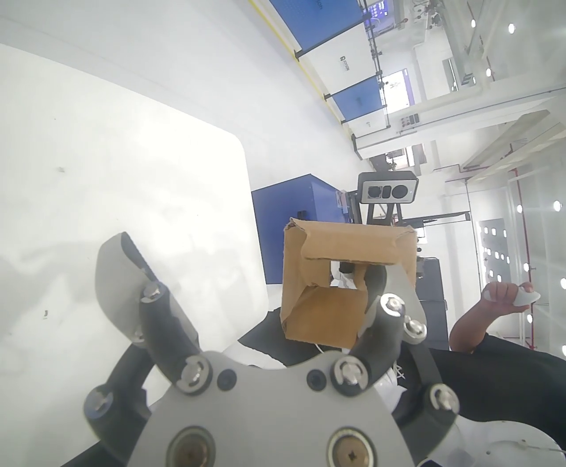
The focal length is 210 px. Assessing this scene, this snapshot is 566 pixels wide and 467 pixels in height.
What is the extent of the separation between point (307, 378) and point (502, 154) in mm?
7712

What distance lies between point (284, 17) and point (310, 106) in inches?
48.18

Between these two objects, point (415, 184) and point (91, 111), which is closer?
point (415, 184)

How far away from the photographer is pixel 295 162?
2.696 m

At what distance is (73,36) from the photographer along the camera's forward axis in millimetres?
845

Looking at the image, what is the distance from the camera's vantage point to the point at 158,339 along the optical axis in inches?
2.58

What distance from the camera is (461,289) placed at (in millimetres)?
4971

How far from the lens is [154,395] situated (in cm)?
36.4

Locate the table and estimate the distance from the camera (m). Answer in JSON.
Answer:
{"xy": [131, 155], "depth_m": 0.392}

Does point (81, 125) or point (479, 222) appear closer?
point (81, 125)

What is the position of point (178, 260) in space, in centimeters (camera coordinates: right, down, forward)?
(-20.5, 5.8, 44.8)

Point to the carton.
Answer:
[309, 274]

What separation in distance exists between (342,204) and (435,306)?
3153 mm

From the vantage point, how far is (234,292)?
0.578 m

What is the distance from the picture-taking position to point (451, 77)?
171.28 inches

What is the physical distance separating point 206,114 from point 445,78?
5868 mm

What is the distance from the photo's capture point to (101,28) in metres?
0.956

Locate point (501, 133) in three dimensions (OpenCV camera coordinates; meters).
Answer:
(5.419, -2.396, 4.581)

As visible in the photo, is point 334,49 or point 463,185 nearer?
point 334,49
